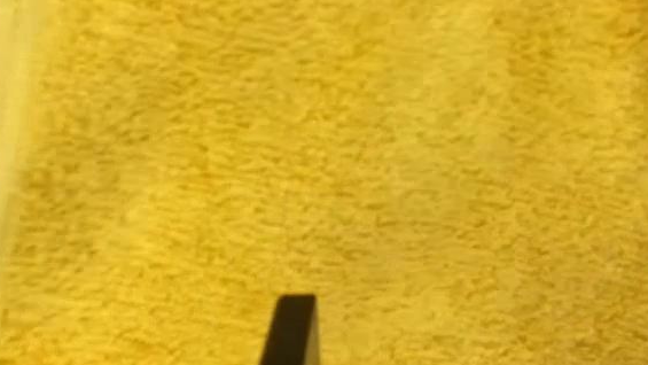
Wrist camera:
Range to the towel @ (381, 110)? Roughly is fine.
about 21 centimeters
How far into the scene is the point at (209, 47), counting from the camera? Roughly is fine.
about 21 centimeters
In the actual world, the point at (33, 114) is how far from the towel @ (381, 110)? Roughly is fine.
about 8 centimeters
